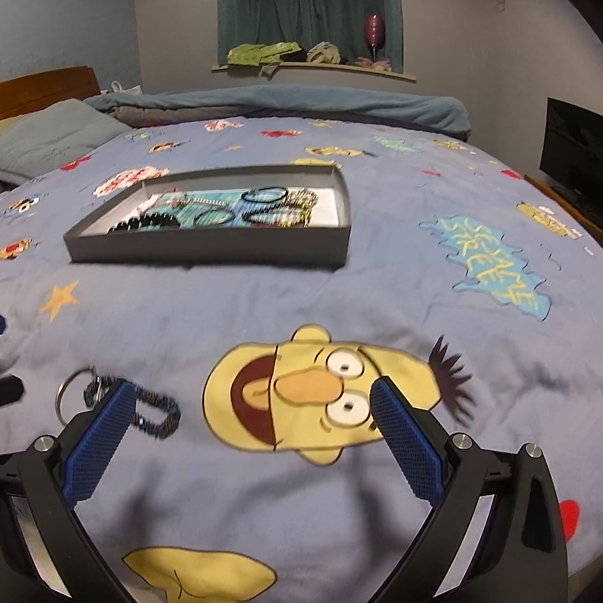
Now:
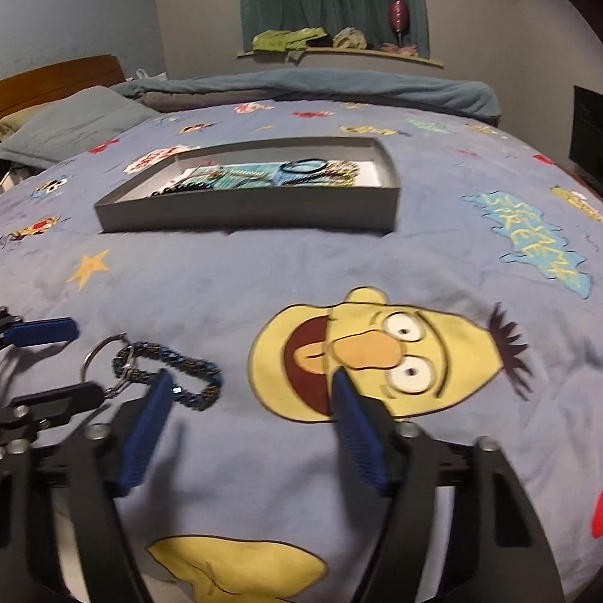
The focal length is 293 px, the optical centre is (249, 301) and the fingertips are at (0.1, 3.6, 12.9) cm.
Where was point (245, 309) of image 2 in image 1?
[200, 348]
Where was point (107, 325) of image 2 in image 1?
[77, 357]
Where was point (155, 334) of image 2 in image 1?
[121, 368]
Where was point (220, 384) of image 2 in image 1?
[179, 417]
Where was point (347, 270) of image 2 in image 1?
[295, 310]
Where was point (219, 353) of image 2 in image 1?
[177, 389]
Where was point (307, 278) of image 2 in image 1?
[257, 318]
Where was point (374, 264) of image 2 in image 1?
[321, 303]
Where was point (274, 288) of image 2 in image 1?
[226, 328]
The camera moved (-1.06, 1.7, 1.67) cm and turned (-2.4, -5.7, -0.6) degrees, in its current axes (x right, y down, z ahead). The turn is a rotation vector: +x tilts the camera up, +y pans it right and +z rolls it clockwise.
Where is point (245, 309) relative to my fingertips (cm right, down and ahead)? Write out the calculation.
In image 1: (200, 348)
Lens distortion: small
With the camera's turn undone = (200, 348) rotated by (2.4, 5.7, 0.6) degrees = (229, 335)
Disparity in y = 335 - 309 = 26 px
Pixels from centre = 335 - 301 = 34 px
Depth = (focal length * move down - pixels from centre * move ahead) / disparity = (293 * 1.7 - 34 * 1.67) / 26 = (498.1 - 56.78) / 26 = 441.32 / 26 = 17.0 cm
Right of the camera = (x - centre x) * depth / focal length = (245 - 249) * 17.0 / 293 = -0.2 cm
Down from the camera = (y - centre y) * depth / focal length = (309 - 301) * 17.0 / 293 = 0.5 cm
From the fingertips = (right, down, depth) - fingertips = (-0.2, 0.5, 17.0) - (0.1, 3.6, 12.9) = (-0.3, -3.1, 4.1) cm
If I closed now, would that point be between the fingertips? no
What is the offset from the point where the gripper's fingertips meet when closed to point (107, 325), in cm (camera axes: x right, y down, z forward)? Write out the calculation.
In image 1: (77, 357)
Lens distortion: too large to triangulate
Estimated depth ~ 19.2 cm
Right of the camera ~ -10.2 cm
Down from the camera ~ 1.7 cm
From the fingertips = (right, down, depth) - fingertips = (-10.2, 1.7, 19.2) - (0.1, 3.6, 12.9) = (-10.3, -1.9, 6.3) cm
If I closed now, would that point be between the fingertips? no
